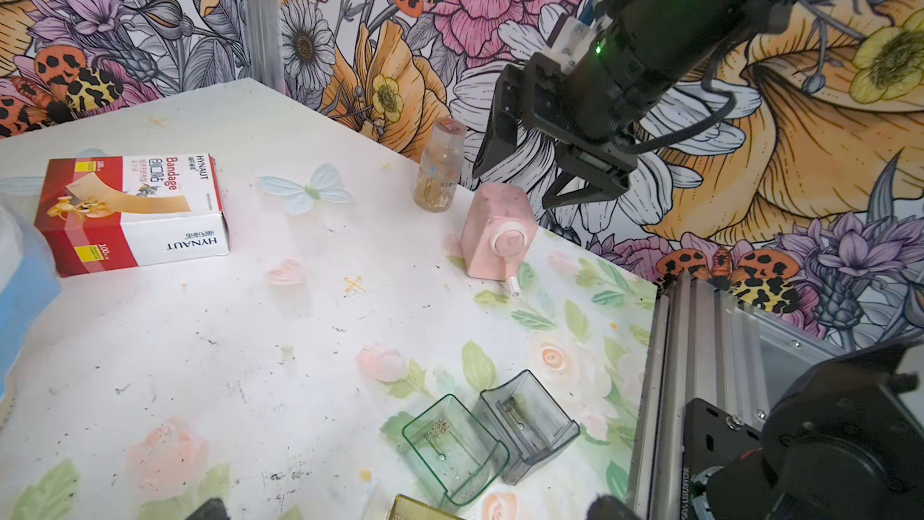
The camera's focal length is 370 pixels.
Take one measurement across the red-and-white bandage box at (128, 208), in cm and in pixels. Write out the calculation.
Actual span: about 10.8 cm
Edge pixels: (121, 156), (136, 267)
Span in the image = sqrt((136 - 121)^2 + (267 - 156)^2) = 112 px
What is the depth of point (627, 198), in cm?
49.0
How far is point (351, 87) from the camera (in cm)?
60.7
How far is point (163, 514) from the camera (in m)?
0.222
